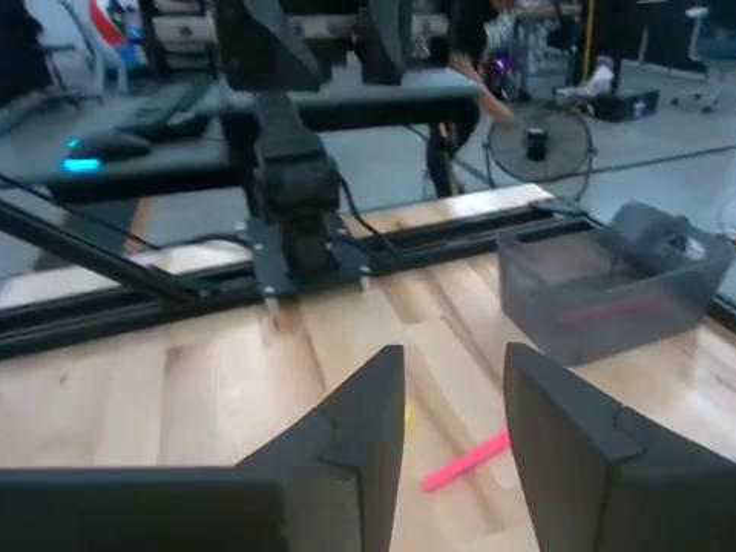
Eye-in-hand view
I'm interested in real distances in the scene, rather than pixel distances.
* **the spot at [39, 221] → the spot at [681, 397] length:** 582 mm.
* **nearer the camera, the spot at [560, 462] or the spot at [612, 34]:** The spot at [560, 462].
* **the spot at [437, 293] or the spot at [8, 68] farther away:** The spot at [8, 68].
